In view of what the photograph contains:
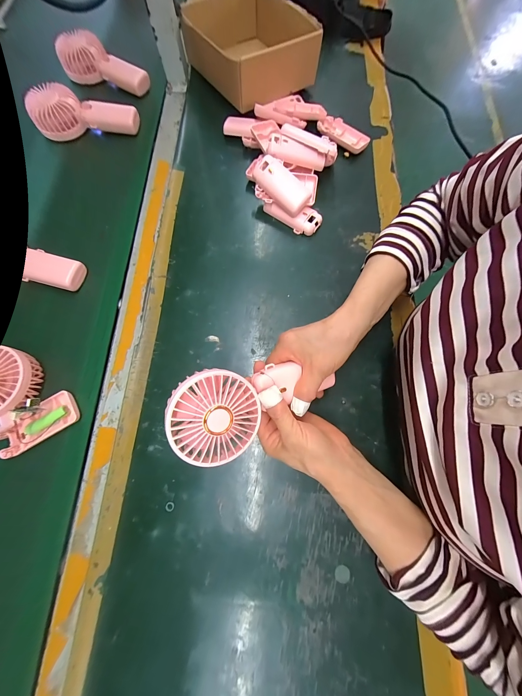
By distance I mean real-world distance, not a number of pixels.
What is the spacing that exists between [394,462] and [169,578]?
291 mm

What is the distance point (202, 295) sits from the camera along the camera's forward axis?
0.37m

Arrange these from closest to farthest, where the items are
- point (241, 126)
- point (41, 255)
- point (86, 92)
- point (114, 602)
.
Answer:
point (114, 602) → point (41, 255) → point (241, 126) → point (86, 92)

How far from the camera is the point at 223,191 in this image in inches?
16.96

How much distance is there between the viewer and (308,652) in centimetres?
25.7

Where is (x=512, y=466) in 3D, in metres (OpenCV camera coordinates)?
(0.168, 0.079, 0.165)

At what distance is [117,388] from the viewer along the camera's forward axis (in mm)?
325

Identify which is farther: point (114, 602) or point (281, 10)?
point (281, 10)

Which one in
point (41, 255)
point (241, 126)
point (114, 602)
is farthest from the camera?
point (241, 126)

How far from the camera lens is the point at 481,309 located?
7.73 inches

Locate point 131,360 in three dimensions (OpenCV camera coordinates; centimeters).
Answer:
(-17.6, 1.7, 33.5)

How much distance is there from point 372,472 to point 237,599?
20.3 cm

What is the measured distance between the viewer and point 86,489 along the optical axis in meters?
0.29

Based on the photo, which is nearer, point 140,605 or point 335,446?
point 335,446

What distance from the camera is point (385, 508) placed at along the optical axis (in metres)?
0.23

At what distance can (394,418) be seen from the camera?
310 mm

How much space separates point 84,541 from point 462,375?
0.42 meters

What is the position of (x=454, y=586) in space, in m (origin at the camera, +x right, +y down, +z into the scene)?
(0.166, 0.205, 0.213)

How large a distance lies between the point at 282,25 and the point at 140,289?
611 millimetres

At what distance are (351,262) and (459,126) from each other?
2.15 metres

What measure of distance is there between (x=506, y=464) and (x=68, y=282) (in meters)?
0.51

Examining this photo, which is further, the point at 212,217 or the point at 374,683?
the point at 212,217

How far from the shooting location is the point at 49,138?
0.46 m
